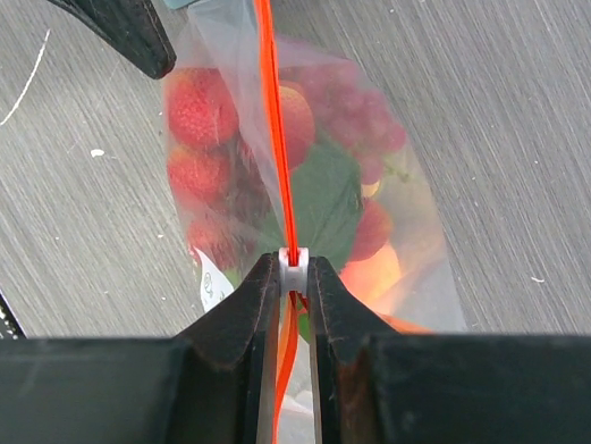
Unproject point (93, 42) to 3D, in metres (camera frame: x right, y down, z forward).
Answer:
(-0.153, -0.136, 0.333)

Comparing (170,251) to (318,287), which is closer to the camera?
(318,287)

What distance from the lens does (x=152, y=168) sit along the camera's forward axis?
1.133 ft

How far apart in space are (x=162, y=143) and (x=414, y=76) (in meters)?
0.208

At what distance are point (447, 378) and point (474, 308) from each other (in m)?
0.382

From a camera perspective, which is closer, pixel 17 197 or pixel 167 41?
pixel 167 41

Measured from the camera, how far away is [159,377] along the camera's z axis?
0.034 meters

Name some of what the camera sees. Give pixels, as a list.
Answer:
- red-orange zipper (272, 125)

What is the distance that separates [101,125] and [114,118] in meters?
0.011

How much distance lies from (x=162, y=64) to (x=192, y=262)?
253mm

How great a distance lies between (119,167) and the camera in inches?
13.50

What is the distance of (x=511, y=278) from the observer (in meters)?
0.382

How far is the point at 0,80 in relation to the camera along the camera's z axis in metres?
0.329

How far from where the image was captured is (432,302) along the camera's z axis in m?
0.386

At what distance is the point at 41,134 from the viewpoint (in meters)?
0.335

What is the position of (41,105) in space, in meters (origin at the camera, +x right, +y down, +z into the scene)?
(-0.192, -0.088, 0.333)

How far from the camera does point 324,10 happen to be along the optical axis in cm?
34.6

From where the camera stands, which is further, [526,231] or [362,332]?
[526,231]
